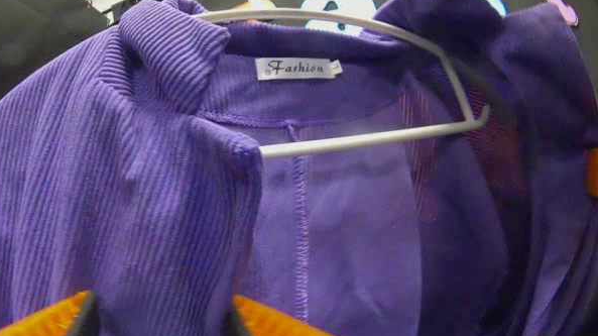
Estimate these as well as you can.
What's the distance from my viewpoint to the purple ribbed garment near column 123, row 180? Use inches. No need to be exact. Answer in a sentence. The purple ribbed garment near column 123, row 180 has a depth from the camera of 5 inches.
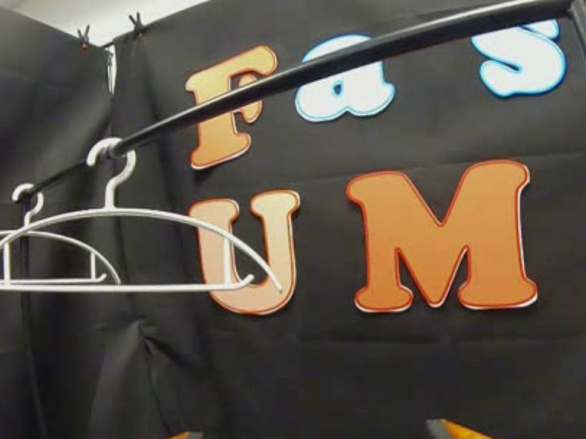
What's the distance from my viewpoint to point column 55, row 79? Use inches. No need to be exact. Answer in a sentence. Point column 55, row 79 has a depth from the camera of 50 inches.
